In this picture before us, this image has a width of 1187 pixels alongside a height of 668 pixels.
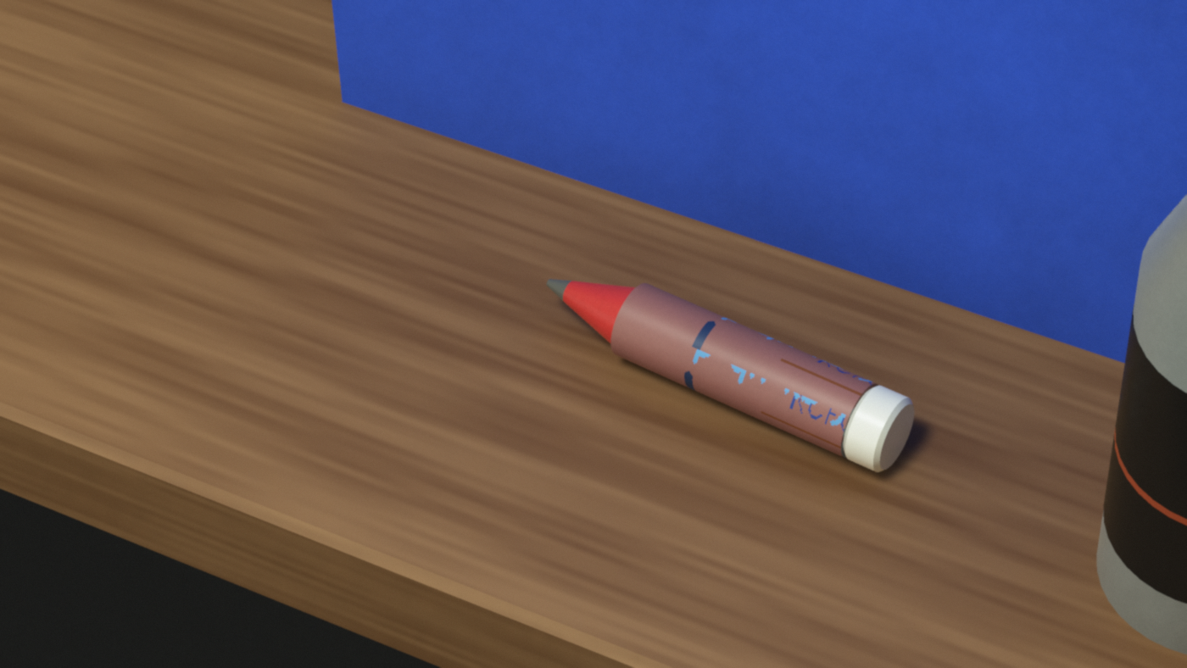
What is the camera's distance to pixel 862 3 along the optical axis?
24.90 inches

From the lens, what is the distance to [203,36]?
746 millimetres

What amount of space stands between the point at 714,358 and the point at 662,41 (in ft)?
0.23

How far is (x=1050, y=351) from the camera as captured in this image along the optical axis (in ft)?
2.20

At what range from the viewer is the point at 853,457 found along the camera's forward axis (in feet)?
2.10

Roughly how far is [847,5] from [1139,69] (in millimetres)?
62

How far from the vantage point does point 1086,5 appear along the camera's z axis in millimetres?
606

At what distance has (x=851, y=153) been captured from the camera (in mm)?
663

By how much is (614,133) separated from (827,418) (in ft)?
0.30

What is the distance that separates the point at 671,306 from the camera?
658 mm

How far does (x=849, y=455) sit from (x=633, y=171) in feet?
0.31

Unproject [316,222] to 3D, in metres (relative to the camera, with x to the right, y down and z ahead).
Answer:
(-0.062, -0.025, 0.702)

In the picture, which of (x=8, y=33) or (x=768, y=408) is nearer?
(x=768, y=408)

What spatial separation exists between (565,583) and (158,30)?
197 mm

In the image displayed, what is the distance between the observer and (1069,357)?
66.8 cm

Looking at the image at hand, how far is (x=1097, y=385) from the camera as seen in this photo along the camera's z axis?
2.174 ft

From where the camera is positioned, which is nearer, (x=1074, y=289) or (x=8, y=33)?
(x=1074, y=289)

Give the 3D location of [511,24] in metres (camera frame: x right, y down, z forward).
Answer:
(-0.018, -0.068, 0.685)

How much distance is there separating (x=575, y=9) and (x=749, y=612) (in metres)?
0.14

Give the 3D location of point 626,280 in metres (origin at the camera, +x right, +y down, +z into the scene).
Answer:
(0.007, -0.012, 0.687)

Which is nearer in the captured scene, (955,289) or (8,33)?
(955,289)
